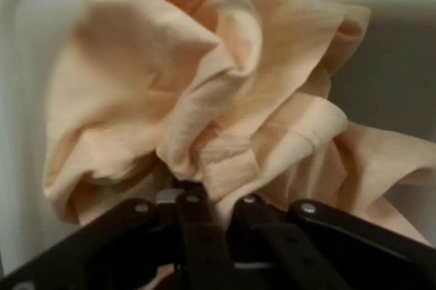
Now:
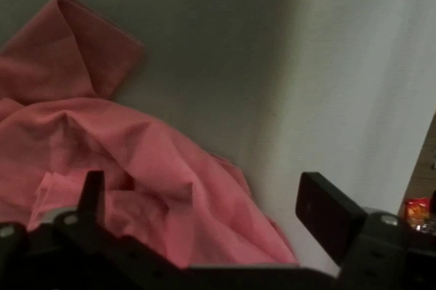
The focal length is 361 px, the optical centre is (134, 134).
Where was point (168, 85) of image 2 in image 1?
hidden
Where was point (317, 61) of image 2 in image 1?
out of view
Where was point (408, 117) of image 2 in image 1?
out of view
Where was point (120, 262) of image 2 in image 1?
on the gripper
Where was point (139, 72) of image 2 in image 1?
hidden
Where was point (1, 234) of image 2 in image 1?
on the gripper
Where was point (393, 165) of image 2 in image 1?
out of view
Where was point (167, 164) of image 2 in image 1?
hidden
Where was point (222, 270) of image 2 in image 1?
on the gripper
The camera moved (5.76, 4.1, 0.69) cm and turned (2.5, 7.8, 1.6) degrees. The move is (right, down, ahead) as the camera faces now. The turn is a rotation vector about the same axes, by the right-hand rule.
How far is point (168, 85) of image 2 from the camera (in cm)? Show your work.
In image 1: hidden, so can't triangulate
Depth by eye ≈ 23.8 cm
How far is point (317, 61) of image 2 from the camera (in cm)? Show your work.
In image 1: out of view, so can't triangulate
Depth by eye ≈ 20.2 cm
